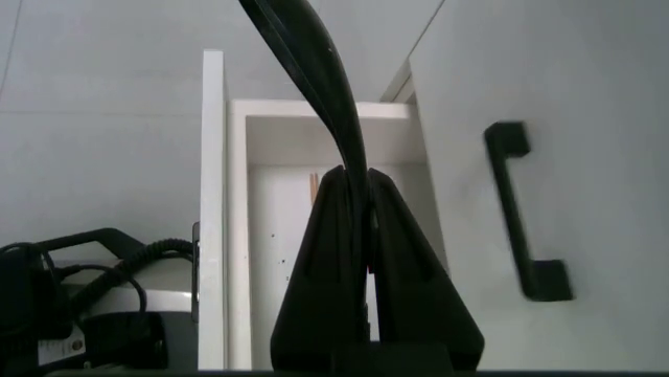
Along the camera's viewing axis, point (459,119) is 28.0 centimeters out.
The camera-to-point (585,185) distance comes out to 17.4 centimeters.
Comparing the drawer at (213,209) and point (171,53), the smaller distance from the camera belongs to the drawer at (213,209).
